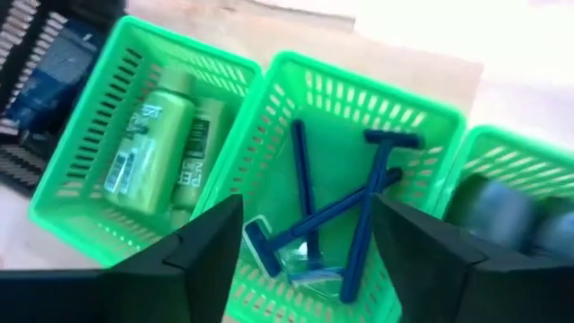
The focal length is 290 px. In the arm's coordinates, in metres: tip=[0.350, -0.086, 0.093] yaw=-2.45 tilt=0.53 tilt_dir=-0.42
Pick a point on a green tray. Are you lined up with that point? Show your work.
Green tray: pixel (515, 160)
Spot straight below the gripper: (337, 203)
Error right in the image ~ 0.096 m
Error up in the image ~ 0.024 m
Image right, in the arm's axes = (cos(yaw), sin(yaw)) = (cos(-2.45), sin(-2.45)) = (-0.770, -0.638)
Image up, in the arm's axes = (-sin(yaw), cos(yaw)) = (0.638, -0.770)
Move = error right * image right + error up * image up = 0.096 * (-0.770, -0.638) + 0.024 * (0.638, -0.770) = (-0.059, -0.080) m
Target = tip + move = (0.350, -0.086) + (-0.059, -0.080) = (0.291, -0.166) m
Distance to move = sqrt((-0.059)**2 + (-0.080)**2) = 0.099 m
Lined up (within 0.02 m)? 0.099 >= 0.02, so no
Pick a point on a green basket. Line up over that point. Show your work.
Green basket: pixel (104, 231)
Spot straight below the gripper: (337, 203)
Error right in the image ~ -0.151 m
Error up in the image ~ -0.019 m
Image right, in the arm's axes = (cos(yaw), sin(yaw)) = (cos(-2.45), sin(-2.45)) = (-0.770, -0.638)
Image up, in the arm's axes = (-sin(yaw), cos(yaw)) = (0.638, -0.770)
Move = error right * image right + error up * image up = -0.151 * (-0.770, -0.638) + (-0.019) * (0.638, -0.770) = (0.104, 0.111) m
Target = tip + move = (0.350, -0.086) + (0.104, 0.111) = (0.454, 0.025) m
Distance to move = sqrt(0.104**2 + 0.111**2) = 0.152 m
Lined up already (within 0.02 m)? 0.152 >= 0.02, so no
